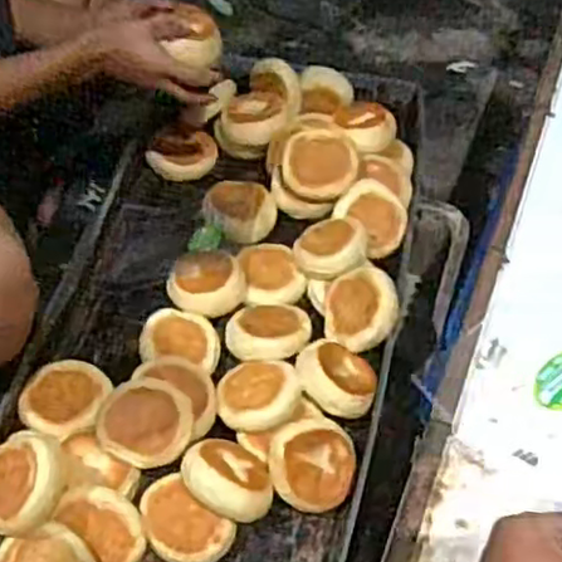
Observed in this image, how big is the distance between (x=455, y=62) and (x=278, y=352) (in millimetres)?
935

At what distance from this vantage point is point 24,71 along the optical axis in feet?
3.117

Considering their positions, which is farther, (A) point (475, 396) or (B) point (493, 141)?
(B) point (493, 141)

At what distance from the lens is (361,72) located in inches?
65.71

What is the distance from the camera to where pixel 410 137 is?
5.399ft

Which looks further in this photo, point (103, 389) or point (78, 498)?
point (103, 389)

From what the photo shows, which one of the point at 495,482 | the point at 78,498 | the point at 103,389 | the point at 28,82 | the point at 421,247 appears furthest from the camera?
the point at 421,247

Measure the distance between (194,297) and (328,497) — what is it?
28.8 cm

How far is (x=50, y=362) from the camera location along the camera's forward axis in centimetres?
88.4

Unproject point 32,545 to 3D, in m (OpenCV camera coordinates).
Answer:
(-0.228, 0.242, 0.723)

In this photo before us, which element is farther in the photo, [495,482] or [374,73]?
[374,73]

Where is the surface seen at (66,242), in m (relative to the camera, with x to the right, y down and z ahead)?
(-0.261, -0.047, 0.983)

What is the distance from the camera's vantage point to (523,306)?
0.812 meters

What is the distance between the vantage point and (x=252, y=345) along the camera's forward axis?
0.916 m

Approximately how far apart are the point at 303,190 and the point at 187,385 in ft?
1.029

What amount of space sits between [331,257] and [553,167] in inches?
10.36

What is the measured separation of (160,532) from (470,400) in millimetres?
327

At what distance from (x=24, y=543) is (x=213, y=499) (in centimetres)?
18.2

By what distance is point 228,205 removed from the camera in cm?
103.4

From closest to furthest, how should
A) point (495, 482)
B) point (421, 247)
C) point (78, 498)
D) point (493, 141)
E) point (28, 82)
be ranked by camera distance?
point (495, 482) → point (78, 498) → point (28, 82) → point (421, 247) → point (493, 141)

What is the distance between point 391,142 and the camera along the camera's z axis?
1.112m

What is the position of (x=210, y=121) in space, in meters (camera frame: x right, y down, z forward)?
(-0.098, -0.220, 1.144)

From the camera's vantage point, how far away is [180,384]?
2.856 ft
